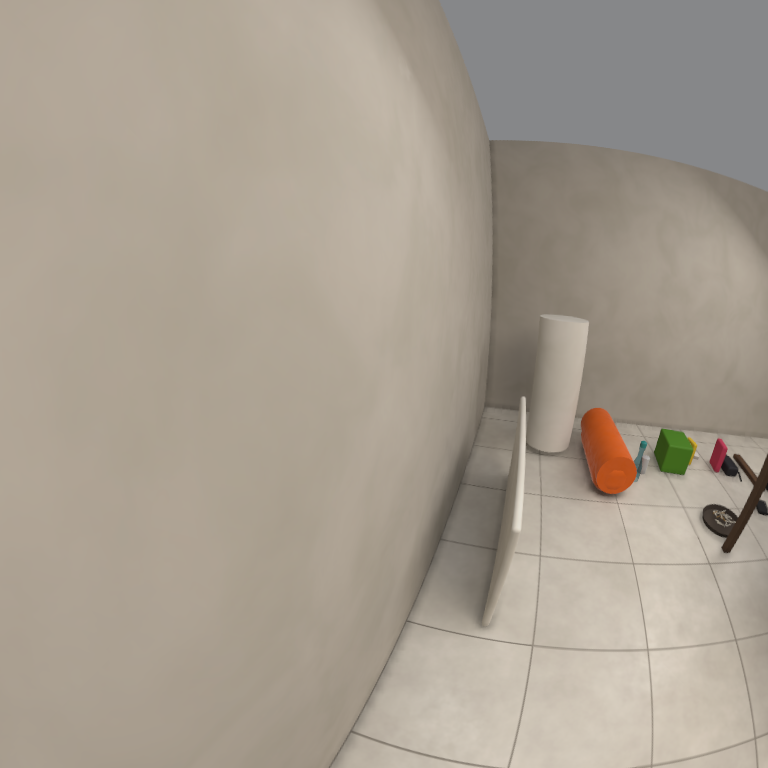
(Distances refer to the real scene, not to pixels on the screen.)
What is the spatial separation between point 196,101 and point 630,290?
305.0 centimetres

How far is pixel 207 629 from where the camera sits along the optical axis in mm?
235

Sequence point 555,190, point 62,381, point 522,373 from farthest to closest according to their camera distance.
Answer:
point 522,373 → point 555,190 → point 62,381

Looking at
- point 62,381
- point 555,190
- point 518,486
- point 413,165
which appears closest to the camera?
point 62,381

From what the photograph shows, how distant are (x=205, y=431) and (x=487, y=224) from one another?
2.36m

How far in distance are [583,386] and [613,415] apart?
42.2 cm

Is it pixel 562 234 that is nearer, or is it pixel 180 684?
pixel 180 684

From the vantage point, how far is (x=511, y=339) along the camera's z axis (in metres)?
2.77

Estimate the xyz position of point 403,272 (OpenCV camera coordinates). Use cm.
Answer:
(3.7, -21.4, 63.0)

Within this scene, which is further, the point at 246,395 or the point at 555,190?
the point at 555,190

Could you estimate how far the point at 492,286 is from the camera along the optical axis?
105.97 inches

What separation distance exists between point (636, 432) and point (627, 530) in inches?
54.64

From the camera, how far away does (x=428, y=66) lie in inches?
25.60

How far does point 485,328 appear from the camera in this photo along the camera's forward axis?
7.780 feet

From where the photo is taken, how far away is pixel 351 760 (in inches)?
21.60

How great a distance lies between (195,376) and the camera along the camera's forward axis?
0.23 meters

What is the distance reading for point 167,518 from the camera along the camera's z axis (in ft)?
0.68

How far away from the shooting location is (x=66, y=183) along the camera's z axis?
106mm

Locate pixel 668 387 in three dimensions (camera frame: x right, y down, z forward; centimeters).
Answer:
(254.0, 3.1, 229.7)

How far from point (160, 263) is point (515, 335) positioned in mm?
2880

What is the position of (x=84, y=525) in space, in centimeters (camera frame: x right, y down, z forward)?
(-18.8, 8.9, 14.1)

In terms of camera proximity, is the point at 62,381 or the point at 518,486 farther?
the point at 518,486

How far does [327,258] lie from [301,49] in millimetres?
269
